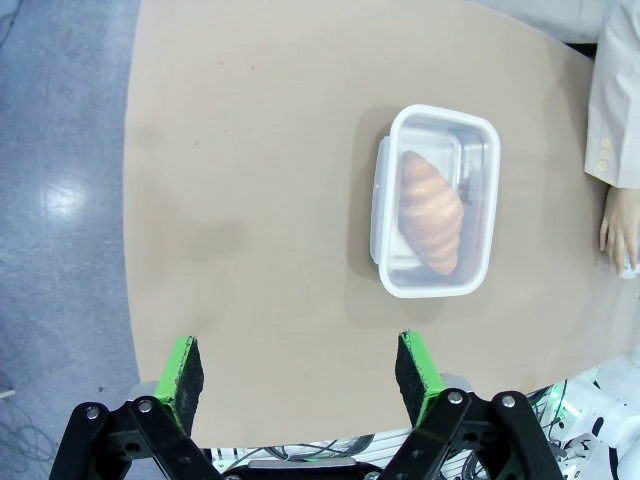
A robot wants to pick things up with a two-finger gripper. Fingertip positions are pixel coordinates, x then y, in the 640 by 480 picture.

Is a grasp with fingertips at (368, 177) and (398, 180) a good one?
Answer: Yes

